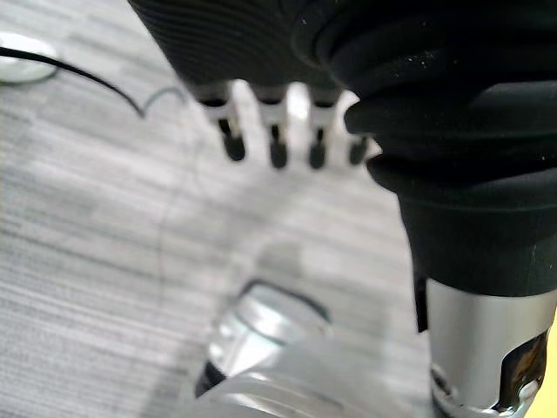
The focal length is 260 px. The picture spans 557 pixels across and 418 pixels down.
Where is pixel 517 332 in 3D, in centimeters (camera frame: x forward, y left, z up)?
(6.4, -5.5, -2.7)

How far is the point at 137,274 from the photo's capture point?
1.467ft

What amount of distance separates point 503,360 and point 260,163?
0.520 metres

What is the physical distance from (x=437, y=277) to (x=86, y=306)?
1.692ft

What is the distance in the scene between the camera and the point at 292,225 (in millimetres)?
528

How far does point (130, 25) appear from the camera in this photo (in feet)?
1.872

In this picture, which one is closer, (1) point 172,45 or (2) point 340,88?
(1) point 172,45

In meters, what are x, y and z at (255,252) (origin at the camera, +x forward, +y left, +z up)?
(0.497, 0.061, -0.062)

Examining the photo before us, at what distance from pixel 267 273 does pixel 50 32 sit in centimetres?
65.7

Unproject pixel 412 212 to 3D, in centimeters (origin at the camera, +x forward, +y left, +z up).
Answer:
(6.7, -3.1, 0.2)

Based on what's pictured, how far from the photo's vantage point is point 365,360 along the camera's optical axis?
0.482 metres

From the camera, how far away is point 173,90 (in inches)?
21.80

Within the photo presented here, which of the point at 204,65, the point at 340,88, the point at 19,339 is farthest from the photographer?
the point at 19,339

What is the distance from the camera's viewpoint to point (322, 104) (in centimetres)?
13.0

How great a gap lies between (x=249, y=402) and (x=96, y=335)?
0.387 metres

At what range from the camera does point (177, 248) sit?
47.2 centimetres

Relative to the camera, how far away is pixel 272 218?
1.716 feet

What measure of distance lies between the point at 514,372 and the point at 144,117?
0.618 meters

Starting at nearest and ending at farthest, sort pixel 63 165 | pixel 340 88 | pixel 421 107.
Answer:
pixel 421 107 → pixel 340 88 → pixel 63 165

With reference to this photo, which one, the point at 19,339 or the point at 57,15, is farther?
the point at 57,15

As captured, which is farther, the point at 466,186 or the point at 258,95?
the point at 258,95

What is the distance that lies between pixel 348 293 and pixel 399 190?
48.0 cm

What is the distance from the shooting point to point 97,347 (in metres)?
0.406
